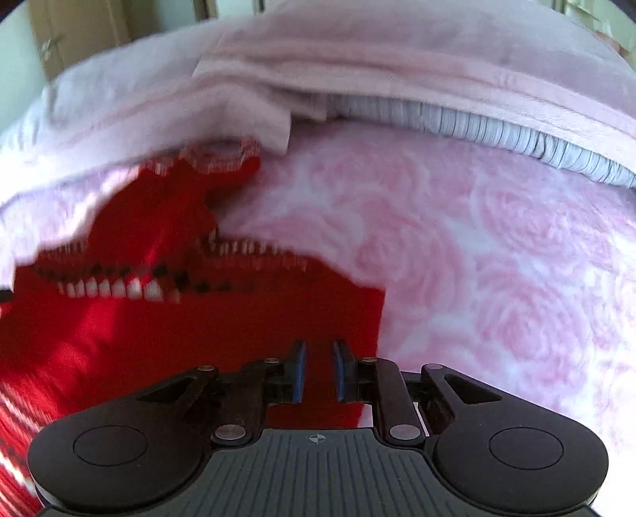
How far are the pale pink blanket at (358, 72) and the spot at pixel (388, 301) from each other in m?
About 0.290 meters
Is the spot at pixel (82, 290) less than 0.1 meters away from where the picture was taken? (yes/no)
No
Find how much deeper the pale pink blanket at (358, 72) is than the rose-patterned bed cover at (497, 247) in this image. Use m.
About 0.069 meters
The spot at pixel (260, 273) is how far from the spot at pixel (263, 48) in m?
About 0.297 meters
